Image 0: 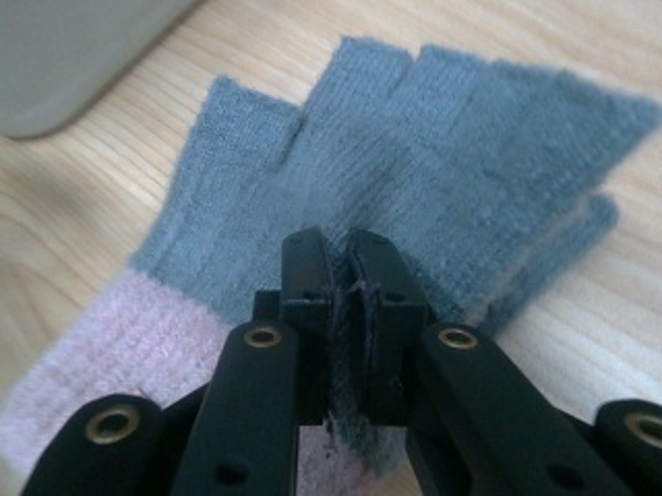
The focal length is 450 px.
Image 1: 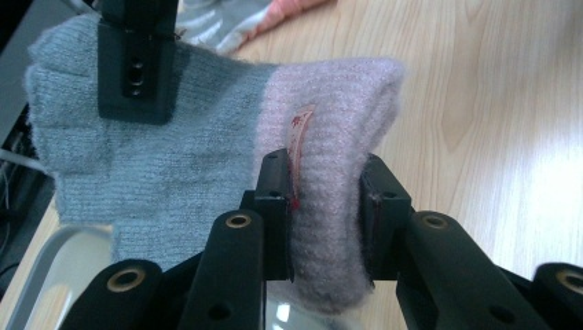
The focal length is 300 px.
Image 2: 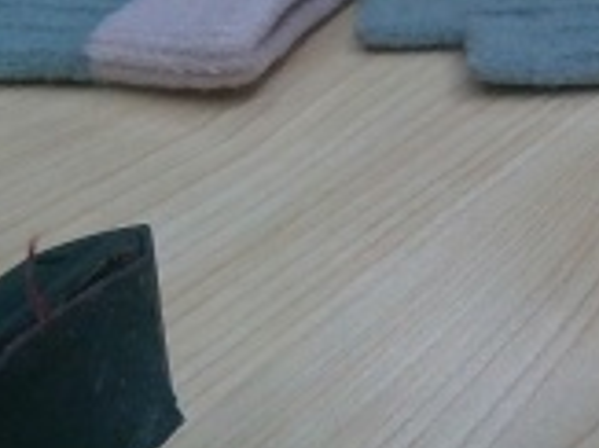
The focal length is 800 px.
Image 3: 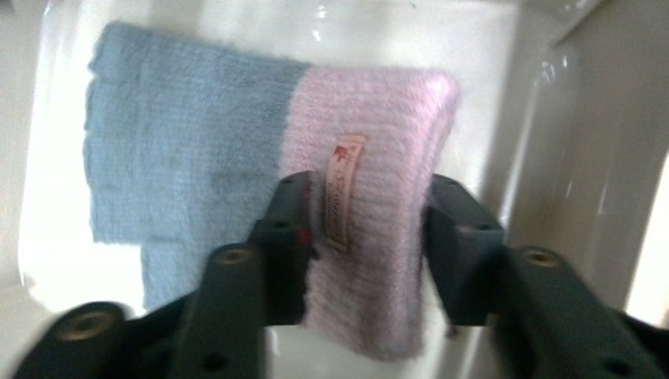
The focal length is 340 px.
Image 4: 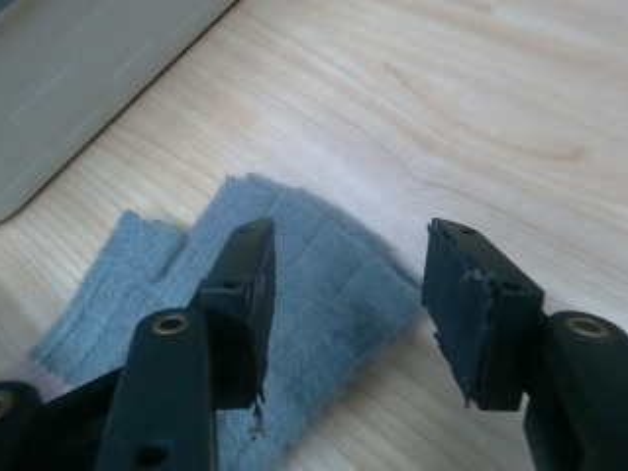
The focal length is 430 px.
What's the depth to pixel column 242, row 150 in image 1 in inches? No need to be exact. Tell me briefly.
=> Approximately 5 in.
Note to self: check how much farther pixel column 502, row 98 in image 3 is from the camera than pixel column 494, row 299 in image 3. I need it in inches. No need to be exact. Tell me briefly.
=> 2 in farther.
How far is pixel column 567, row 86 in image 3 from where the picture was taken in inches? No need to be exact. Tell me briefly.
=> Depth: 5 in.
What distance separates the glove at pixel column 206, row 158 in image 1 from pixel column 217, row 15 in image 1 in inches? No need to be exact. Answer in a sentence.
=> They're about 11 in apart.
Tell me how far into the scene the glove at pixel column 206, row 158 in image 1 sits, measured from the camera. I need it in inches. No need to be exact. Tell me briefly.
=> Looks like 5 in.
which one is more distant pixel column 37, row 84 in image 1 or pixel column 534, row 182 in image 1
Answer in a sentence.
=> That's pixel column 534, row 182 in image 1.
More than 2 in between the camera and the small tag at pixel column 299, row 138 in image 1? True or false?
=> True.
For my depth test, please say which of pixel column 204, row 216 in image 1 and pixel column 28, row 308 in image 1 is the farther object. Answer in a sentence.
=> Pixel column 28, row 308 in image 1 is more distant.
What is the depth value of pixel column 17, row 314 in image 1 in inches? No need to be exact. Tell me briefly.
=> Roughly 9 in from the viewpoint.
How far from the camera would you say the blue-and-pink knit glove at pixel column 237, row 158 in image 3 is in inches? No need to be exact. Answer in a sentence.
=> The blue-and-pink knit glove at pixel column 237, row 158 in image 3 sits about 5 in away.
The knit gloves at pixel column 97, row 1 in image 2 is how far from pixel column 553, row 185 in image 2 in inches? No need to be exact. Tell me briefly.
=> 6 in or so.
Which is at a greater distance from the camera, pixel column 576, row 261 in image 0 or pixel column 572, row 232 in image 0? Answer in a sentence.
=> Pixel column 576, row 261 in image 0 is further away.
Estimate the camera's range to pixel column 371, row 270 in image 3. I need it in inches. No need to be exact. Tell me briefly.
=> About 4 in.
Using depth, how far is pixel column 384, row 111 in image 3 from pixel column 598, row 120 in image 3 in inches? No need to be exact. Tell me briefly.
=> Roughly 3 in.
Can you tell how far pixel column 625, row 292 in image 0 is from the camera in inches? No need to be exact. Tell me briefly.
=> 6 in or so.
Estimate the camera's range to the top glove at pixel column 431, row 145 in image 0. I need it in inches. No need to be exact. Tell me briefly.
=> 4 in.
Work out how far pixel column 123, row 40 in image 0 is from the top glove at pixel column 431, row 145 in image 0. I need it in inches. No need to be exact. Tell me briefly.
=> 5 in
